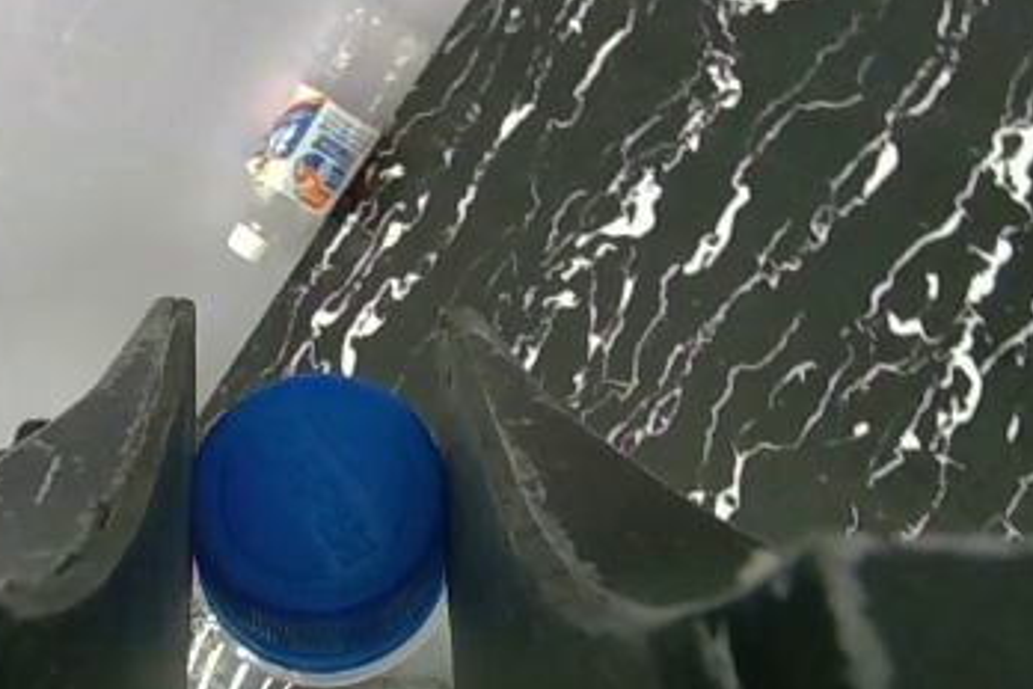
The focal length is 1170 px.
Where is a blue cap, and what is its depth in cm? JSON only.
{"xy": [319, 488], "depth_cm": 12.3}
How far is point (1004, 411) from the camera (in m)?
0.449
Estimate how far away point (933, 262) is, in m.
0.495
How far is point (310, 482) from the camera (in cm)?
12.3
